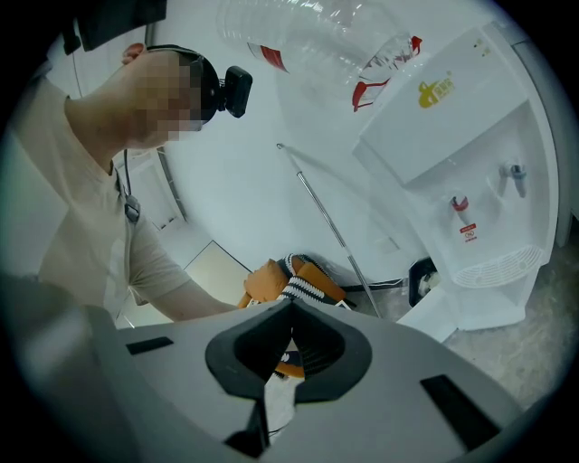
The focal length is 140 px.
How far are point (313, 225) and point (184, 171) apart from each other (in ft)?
5.393

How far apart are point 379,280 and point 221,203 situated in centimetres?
152.2

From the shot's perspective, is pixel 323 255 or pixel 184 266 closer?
pixel 323 255

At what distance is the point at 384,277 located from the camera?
75.5cm

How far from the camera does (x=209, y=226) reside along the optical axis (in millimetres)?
2173

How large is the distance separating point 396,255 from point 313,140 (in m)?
0.676

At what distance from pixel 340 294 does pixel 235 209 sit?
1.131 metres

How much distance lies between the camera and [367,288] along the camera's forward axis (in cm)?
47.8

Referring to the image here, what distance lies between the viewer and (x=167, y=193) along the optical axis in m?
1.864

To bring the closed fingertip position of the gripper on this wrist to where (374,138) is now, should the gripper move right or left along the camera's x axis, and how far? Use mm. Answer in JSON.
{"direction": "right", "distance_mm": 123}

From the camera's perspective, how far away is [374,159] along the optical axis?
0.564 feet

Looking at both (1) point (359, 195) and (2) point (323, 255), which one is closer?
(1) point (359, 195)

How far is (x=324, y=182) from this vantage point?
22.52 inches

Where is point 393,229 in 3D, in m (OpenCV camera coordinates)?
(0.451, -0.013, 0.528)

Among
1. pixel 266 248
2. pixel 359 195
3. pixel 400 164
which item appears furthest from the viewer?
pixel 266 248

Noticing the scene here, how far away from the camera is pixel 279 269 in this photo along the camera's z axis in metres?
0.989

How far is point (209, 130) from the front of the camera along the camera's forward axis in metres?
0.688

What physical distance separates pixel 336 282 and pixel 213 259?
250.1cm

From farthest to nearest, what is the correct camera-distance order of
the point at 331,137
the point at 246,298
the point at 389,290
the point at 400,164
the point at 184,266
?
the point at 184,266 > the point at 246,298 > the point at 389,290 > the point at 331,137 > the point at 400,164

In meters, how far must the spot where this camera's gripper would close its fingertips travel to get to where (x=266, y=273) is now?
0.949

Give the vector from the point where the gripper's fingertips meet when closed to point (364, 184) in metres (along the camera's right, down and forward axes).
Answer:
(0.289, -0.238, 0.376)

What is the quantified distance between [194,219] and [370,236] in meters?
3.187

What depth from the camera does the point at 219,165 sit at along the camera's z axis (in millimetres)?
886

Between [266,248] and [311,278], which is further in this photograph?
[266,248]

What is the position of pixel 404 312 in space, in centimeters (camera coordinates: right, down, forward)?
(64.0, 45.7, 57.6)

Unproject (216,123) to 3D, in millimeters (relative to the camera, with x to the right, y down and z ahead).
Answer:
(-449, -649, 624)

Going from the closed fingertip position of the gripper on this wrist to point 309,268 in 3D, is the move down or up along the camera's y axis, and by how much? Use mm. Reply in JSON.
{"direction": "down", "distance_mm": 193}
